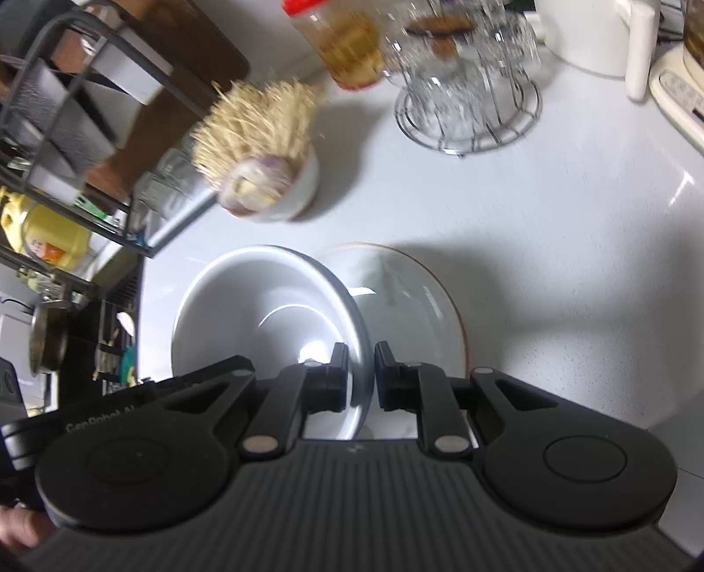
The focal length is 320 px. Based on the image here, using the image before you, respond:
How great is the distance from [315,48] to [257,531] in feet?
1.571

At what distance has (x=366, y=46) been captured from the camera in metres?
0.363

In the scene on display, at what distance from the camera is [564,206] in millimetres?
239

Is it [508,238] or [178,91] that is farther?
[178,91]

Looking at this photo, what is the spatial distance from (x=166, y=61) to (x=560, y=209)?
0.484 m

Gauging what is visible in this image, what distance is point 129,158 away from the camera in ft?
1.367

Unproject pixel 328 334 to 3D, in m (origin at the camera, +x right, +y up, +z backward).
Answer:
(-0.015, -0.034, -0.168)

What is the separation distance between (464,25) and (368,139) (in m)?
0.195

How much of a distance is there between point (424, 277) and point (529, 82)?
0.923 ft

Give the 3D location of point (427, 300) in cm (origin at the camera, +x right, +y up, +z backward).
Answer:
(5.0, -2.2, -22.9)

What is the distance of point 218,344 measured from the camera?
169 mm

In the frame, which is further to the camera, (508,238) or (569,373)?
(508,238)

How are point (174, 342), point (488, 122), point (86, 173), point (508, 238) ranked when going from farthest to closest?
point (86, 173)
point (488, 122)
point (508, 238)
point (174, 342)

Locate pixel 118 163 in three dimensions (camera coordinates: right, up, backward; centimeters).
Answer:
(-40.1, 17.9, -41.6)

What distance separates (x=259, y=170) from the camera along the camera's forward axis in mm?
279

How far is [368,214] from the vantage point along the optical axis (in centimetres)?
32.8

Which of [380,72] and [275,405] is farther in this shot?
[380,72]

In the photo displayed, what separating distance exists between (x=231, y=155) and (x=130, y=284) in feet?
1.578

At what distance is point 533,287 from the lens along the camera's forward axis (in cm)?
23.1

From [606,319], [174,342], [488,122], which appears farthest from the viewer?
[488,122]

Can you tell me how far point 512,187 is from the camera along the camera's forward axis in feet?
0.879

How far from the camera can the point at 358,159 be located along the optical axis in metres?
0.363

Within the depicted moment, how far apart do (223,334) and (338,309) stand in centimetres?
8.6
